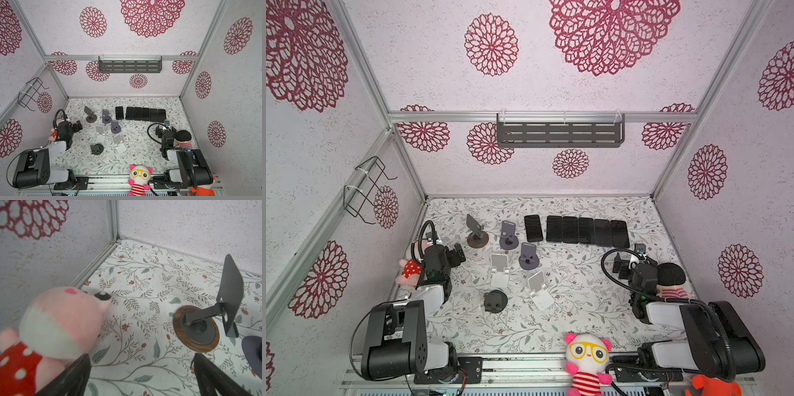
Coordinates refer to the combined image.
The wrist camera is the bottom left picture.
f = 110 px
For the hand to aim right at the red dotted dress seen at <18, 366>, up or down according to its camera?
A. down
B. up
A. down
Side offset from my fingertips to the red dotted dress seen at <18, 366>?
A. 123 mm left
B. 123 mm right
A. 123 mm left
